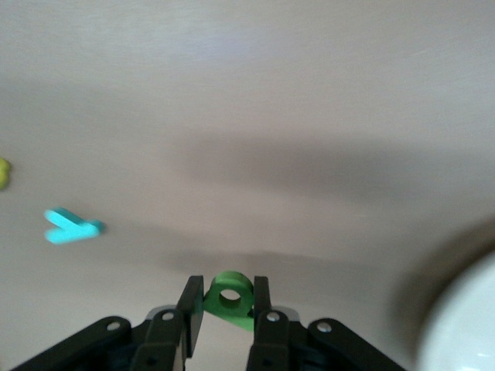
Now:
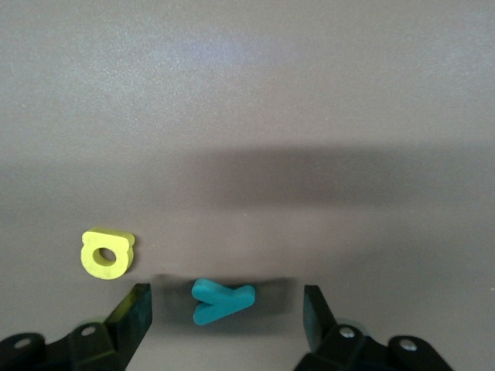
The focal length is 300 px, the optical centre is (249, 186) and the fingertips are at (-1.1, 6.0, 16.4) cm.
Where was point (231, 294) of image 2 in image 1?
[79, 224]
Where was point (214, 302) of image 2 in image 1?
[64, 227]
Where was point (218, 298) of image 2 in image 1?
[67, 224]
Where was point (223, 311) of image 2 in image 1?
[69, 234]
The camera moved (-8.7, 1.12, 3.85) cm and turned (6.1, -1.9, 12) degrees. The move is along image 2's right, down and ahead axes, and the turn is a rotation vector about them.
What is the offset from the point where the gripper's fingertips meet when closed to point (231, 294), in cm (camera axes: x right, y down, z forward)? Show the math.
Match in image 1: (79, 224)
Lens distortion: small
Without the rotation = (79, 224) rotated by (-6.1, 1.9, -12) degrees = (103, 290)
Disparity in x = 103 - 231 = -128 px
Pixels from centre = 103 - 249 = -146 px
Depth = (focal length * move right - pixels from centre * move ahead) / disparity = (300 * (-8.7) - (-146) * 3.85) / (-128) = (-2610 - (-562.1)) / (-128) = -2047.9 / (-128) = 16.0 cm
Right of the camera = (x - centre x) * depth / focal length = (231 - 249) * 16.0 / 300 = -1.0 cm
Down from the camera = (y - centre y) * depth / focal length = (294 - 186) * 16.0 / 300 = 5.8 cm
Offset = (right, down, depth) - fingertips = (-1.0, 5.8, 16.0) - (-1.1, 6.0, 16.4) = (0.1, -0.2, -0.4) cm
Between the fingers? yes
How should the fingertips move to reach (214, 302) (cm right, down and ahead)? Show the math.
Match in image 1: (64, 227)
Lens distortion: small
Without the rotation = (64, 227) rotated by (-6.1, 1.9, -12) degrees = (89, 296)
Disparity in x = 89 - 214 = -125 px
Pixels from centre = 89 - 249 = -160 px
Depth = (focal length * move right - pixels from centre * move ahead) / disparity = (300 * (-8.7) - (-160) * 3.85) / (-125) = (-2610 - (-616)) / (-125) = -1994 / (-125) = 16.0 cm
Right of the camera = (x - centre x) * depth / focal length = (214 - 249) * 16.0 / 300 = -1.9 cm
Down from the camera = (y - centre y) * depth / focal length = (302 - 186) * 16.0 / 300 = 6.2 cm
Offset = (right, down, depth) - fingertips = (-1.9, 6.2, 16.0) - (-1.1, 6.0, 16.4) = (-0.8, 0.2, -0.4) cm
Between the fingers? yes
